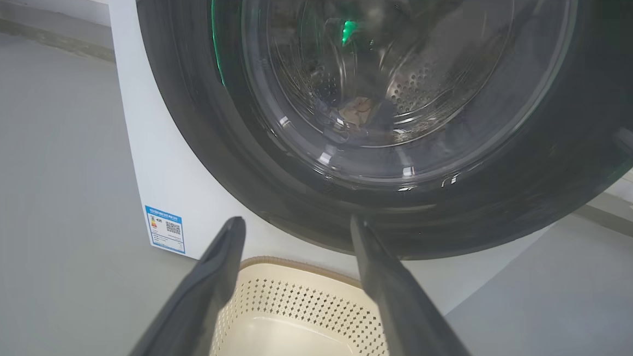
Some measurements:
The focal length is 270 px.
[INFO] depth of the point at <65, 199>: 20.4 in
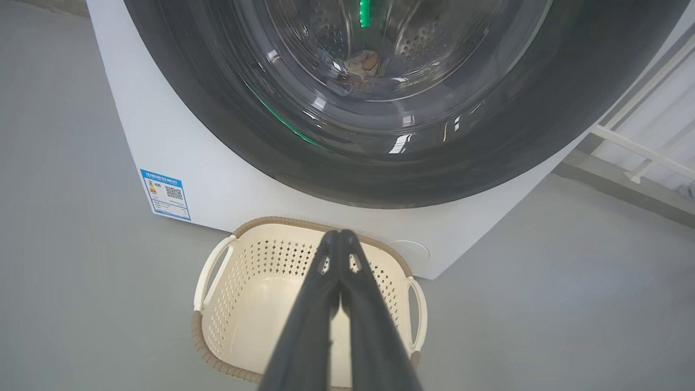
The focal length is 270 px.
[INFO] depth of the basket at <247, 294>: 17.3 in
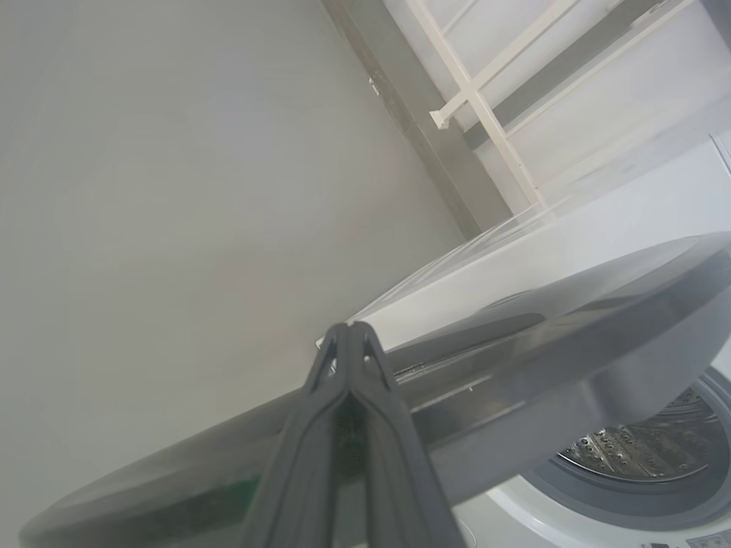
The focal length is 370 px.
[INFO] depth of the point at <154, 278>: 24.6 in
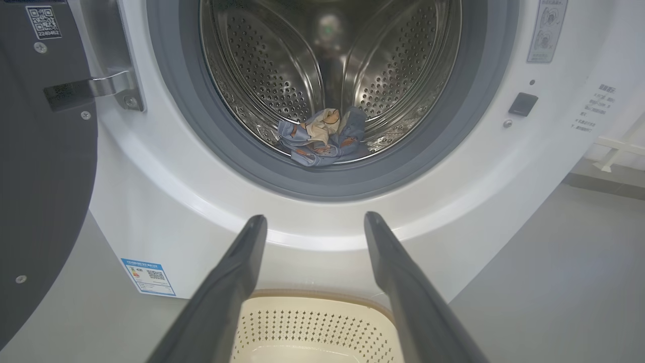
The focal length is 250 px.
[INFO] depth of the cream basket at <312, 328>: 16.2 in
